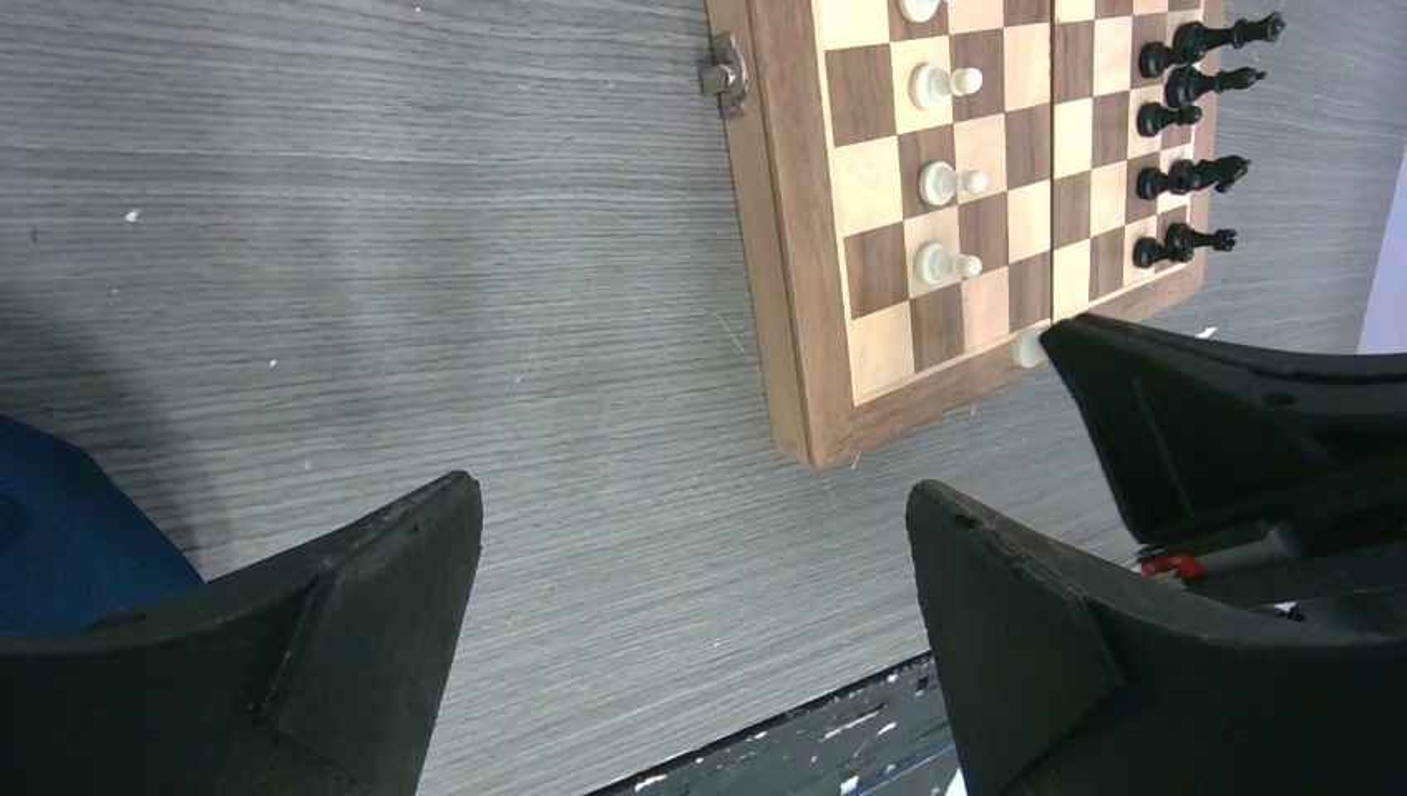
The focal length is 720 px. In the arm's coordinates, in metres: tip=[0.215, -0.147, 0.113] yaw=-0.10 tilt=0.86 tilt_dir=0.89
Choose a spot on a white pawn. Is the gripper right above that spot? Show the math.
White pawn: at (939, 266)
Spot straight below the gripper: (527, 407)
Error right in the picture ≈ 0.149 m
Error up in the picture ≈ 0.046 m
Picture right, in the arm's axes = (cos(yaw), sin(yaw)) = (cos(-0.10), sin(-0.10)) = (0.995, -0.100)
Picture up, in the arm's axes = (-sin(yaw), cos(yaw)) = (0.100, 0.995)
Move = error right × picture right + error up × picture up = 0.149 × (0.995, -0.100) + 0.046 × (0.100, 0.995) = (0.153, 0.031) m
Goal = tip + move = (0.215, -0.147) + (0.153, 0.031) = (0.368, -0.116) m
Distance to move = √(0.153² + 0.031²) = 0.156 m
Lined up (within 0.02 m)? 0.156 ≥ 0.02, so no
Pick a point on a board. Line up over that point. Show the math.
Board: at (886, 347)
Spot straight below the gripper: (527, 407)
Error right in the picture ≈ 0.133 m
Error up in the picture ≈ 0.015 m
Picture right, in the arm's axes = (cos(yaw), sin(yaw)) = (cos(-0.10), sin(-0.10)) = (0.995, -0.100)
Picture up, in the arm's axes = (-sin(yaw), cos(yaw)) = (0.100, 0.995)
Move = error right × picture right + error up × picture up = 0.133 × (0.995, -0.100) + 0.015 × (0.100, 0.995) = (0.134, 0.002) m
Goal = tip + move = (0.215, -0.147) + (0.134, 0.002) = (0.349, -0.145) m
Distance to move = √(0.134² + 0.002²) = 0.134 m
Already lined up (within 0.02 m)? 0.134 ≥ 0.02, so no
